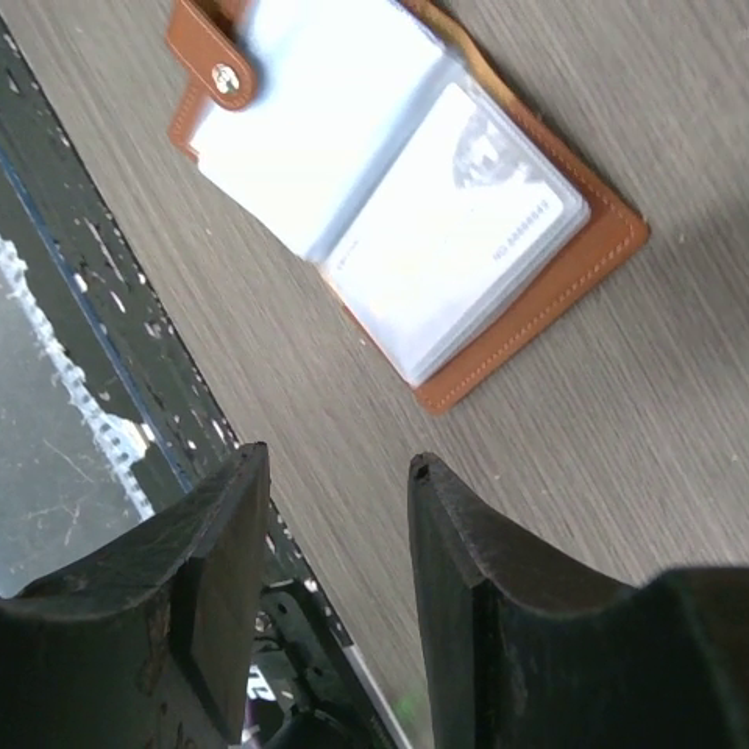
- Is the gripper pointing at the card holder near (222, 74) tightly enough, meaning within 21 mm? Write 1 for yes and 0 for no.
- 0
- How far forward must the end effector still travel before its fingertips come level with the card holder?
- Roughly 147 mm ahead of the tips.
